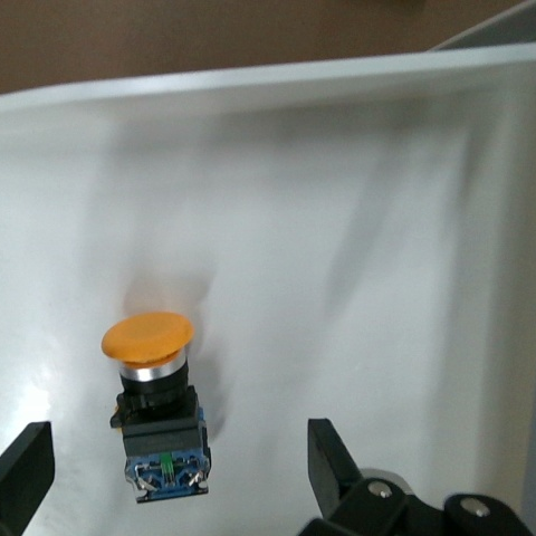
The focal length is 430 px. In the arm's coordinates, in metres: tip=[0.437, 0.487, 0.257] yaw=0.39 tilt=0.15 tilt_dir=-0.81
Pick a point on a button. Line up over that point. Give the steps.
Button: pixel (153, 393)
Spot straight below the gripper: (181, 408)
Error right in the picture ≈ -0.011 m
Error up in the picture ≈ 0.009 m
Picture right, in the arm's axes = (cos(yaw), sin(yaw)) = (cos(0.39), sin(0.39)) = (0.925, 0.380)
Picture up, in the arm's axes = (-sin(yaw), cos(yaw)) = (-0.380, 0.925)
Move = error right × picture right + error up × picture up = -0.011 × (0.925, 0.380) + 0.009 × (-0.380, 0.925) = (-0.014, 0.004) m
Target = tip + move = (0.437, 0.487) + (-0.014, 0.004) = (0.423, 0.491) m
Length of the move = √((-0.014)² + 0.004²) = 0.015 m
Lined up to begin with (within 0.02 m)? 0.015 < 0.02, so yes
